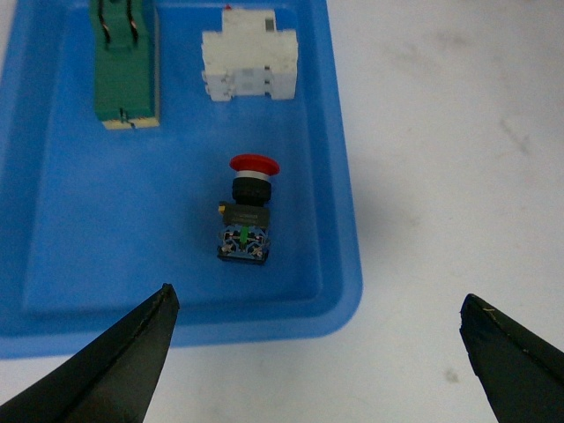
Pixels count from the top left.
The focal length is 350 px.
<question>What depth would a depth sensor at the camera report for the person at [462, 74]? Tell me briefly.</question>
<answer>I don't see the person anywhere in the frame.</answer>
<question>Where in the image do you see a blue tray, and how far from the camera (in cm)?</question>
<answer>[62, 248], 25.7 centimeters</answer>
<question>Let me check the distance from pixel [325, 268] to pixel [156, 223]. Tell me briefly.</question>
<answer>Just about 13.1 centimeters.</answer>
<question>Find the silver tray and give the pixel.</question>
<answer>This photo doesn't show any silver tray.</answer>
